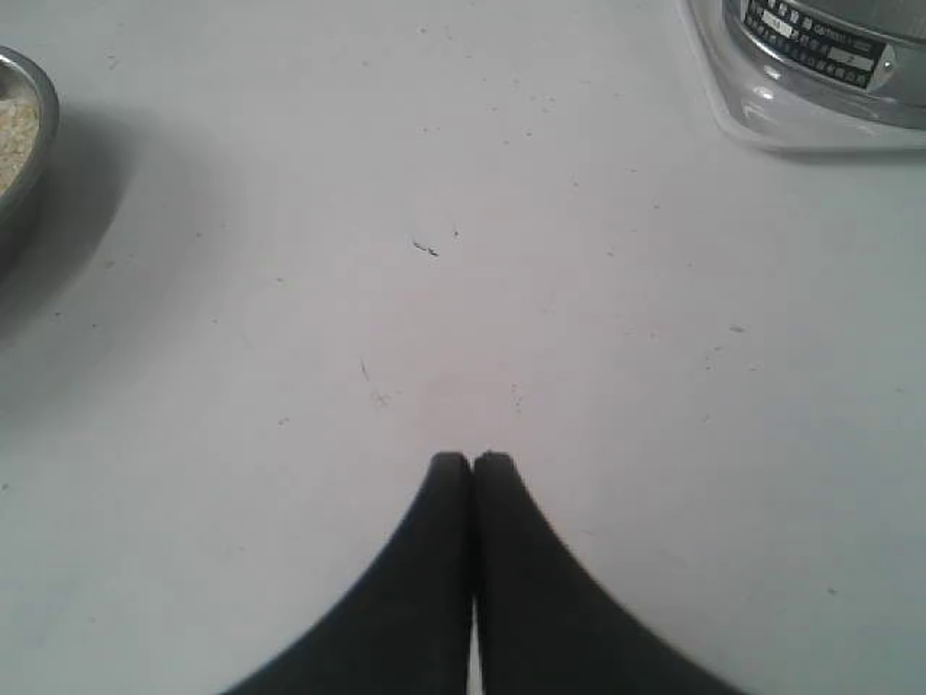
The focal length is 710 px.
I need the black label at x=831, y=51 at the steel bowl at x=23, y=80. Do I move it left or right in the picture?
left
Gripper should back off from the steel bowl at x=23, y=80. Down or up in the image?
down
